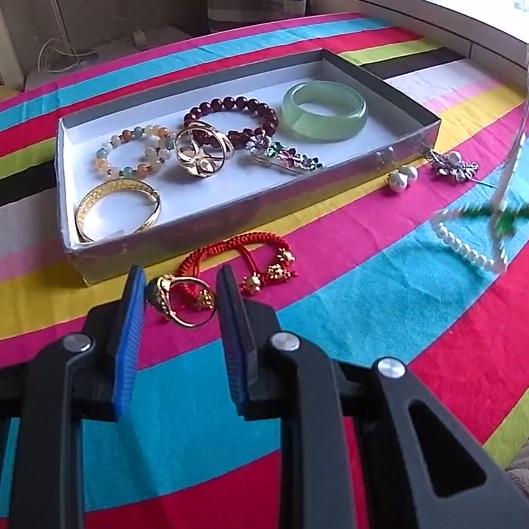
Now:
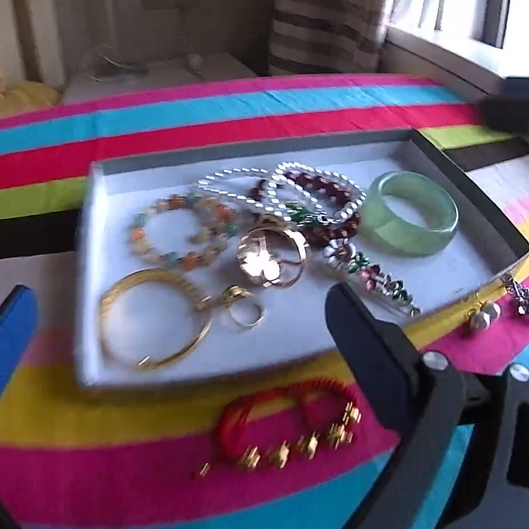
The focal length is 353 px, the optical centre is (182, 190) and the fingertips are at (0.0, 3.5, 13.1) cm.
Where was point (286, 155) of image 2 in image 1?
[214, 87]
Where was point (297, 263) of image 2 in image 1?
[223, 157]
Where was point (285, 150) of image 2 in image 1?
[213, 83]
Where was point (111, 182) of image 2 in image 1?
[74, 133]
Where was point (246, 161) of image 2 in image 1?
[181, 97]
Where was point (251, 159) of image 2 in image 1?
[185, 94]
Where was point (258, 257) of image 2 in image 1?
[192, 157]
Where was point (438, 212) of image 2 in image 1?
[347, 105]
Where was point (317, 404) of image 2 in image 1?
[256, 253]
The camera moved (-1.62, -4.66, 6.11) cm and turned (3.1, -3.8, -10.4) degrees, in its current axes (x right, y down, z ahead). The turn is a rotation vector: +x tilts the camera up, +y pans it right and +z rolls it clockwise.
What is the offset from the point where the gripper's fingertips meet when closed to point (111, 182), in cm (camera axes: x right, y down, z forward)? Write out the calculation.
Same point in image 1: (74, 133)
Lens distortion: too large to triangulate
Depth ≈ 26.4 cm
Right of the camera = (x − centre x) × depth / focal length = (111 − 182) × 26.4 / 353 = -5.3 cm
Down from the camera = (y − centre y) × depth / focal length = (182 − 190) × 26.4 / 353 = -0.6 cm
From the fingertips = (right, down, depth) − fingertips = (-5.3, -0.6, 26.4) − (0.0, 3.5, 13.1) = (-5.3, -4.1, 13.3) cm
Is that point where the fingertips would close? no
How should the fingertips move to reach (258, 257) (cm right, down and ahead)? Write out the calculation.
Same point in image 1: (192, 157)
Lens distortion: small
Corrected for the turn = (192, 157) rotated by (-3.1, 3.8, 10.4) degrees = (219, 180)
Shift in y = 180 − 257 = -77 px
Pixels from centre = 180 − 190 = -10 px
Depth = (focal length × move down − pixels from centre × move ahead) / shift = (353 × (-4.66) − (-10) × 6.11) / (-77) = (-1644.98 − (-61.1)) / (-77) = -1583.88 / (-77) = 20.6 cm
Right of the camera ≈ 4.6 cm
Down from the camera ≈ 4.0 cm
From the fingertips = (right, down, depth) − fingertips = (4.6, 4.0, 20.6) − (0.0, 3.5, 13.1) = (4.6, 0.5, 7.5) cm
Is that point where the fingertips would close? no
